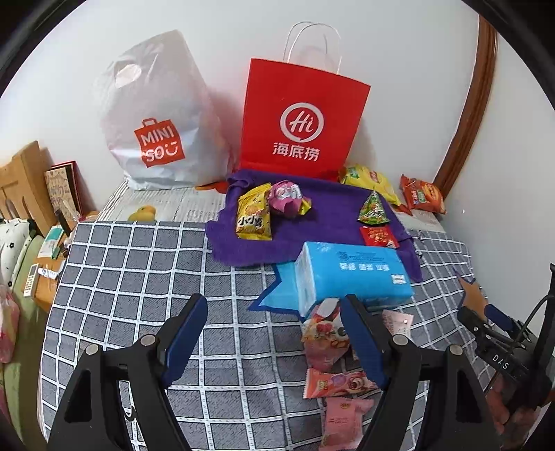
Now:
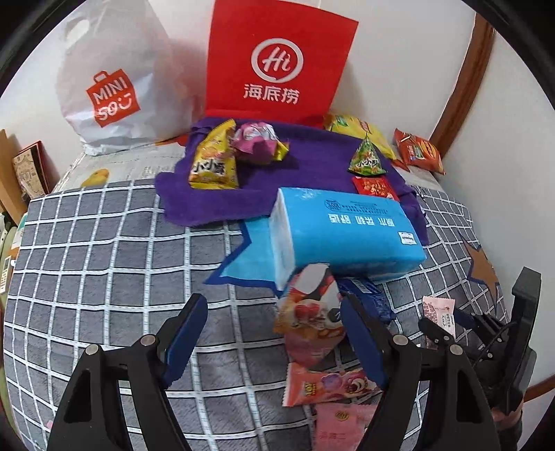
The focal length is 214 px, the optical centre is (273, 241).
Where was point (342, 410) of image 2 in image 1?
[345, 402]
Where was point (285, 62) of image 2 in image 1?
[309, 125]
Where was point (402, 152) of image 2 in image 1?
[407, 196]
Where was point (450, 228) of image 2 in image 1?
[445, 265]
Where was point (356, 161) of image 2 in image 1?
[364, 211]
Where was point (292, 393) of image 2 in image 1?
[310, 389]
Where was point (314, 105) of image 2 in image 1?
[331, 161]
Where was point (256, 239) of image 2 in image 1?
[285, 278]
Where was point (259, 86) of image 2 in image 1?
[286, 144]
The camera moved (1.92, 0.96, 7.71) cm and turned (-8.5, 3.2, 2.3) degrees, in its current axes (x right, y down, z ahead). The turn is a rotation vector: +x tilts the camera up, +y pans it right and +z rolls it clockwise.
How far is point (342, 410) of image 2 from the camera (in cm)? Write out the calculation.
Same point in image 1: (345, 402)
Lens distortion: too large to triangulate
Depth ~ 12.2 cm
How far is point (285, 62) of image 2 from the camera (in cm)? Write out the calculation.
Same point in image 1: (309, 125)
Lens distortion: too large to triangulate
Depth ~ 25.6 cm
